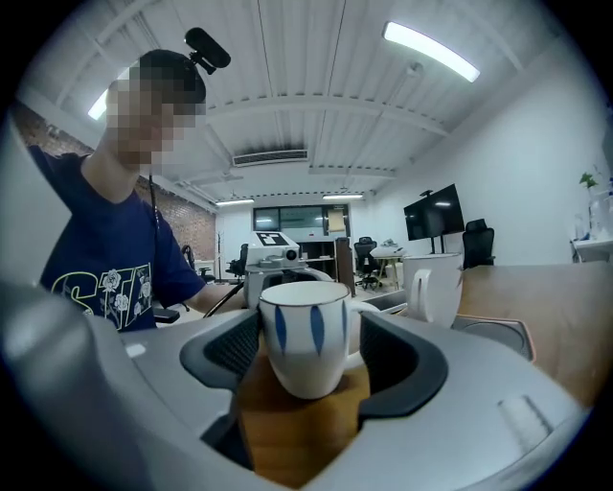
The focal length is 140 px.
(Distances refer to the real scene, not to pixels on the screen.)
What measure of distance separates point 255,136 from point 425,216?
10.790 ft

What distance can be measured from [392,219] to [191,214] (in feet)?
17.928

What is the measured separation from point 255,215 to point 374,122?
164.15 inches

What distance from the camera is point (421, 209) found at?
7.229 ft

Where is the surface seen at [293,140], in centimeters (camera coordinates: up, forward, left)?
(184.2, 231.2, 29.6)

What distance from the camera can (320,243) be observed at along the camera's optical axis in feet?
6.986

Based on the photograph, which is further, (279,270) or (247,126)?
(247,126)

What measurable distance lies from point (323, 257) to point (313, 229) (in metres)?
2.674

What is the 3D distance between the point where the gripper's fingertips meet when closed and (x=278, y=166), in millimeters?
2852

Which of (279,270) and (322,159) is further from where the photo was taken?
(322,159)

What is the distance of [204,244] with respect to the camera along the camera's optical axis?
3.709 metres

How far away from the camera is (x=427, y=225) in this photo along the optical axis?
2.104 meters

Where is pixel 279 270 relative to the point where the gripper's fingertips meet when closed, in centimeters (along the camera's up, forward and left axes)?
(0.7, 11.6, 4.1)

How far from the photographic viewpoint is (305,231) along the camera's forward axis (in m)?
4.662

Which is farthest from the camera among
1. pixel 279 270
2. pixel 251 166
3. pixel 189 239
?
pixel 189 239

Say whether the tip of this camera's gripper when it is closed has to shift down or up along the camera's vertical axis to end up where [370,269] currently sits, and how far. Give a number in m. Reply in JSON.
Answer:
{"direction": "down", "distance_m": 0.586}

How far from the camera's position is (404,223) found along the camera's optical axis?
309.2 cm

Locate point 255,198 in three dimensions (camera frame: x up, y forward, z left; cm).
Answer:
(142.3, 454.6, 181.9)

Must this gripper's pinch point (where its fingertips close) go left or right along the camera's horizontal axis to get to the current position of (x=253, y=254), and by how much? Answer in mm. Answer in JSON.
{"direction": "left", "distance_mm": 84}

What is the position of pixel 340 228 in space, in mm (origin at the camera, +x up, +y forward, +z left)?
(420, 4612, -997)

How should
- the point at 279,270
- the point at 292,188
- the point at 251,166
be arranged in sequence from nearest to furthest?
the point at 279,270 < the point at 251,166 < the point at 292,188

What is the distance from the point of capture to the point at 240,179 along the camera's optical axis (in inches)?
118.64

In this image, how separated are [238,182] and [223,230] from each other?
1803 mm

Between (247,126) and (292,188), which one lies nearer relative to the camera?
(247,126)

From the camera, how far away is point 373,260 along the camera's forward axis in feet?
9.823

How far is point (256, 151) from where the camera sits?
2.470 meters

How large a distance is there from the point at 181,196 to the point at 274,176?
2.459 meters
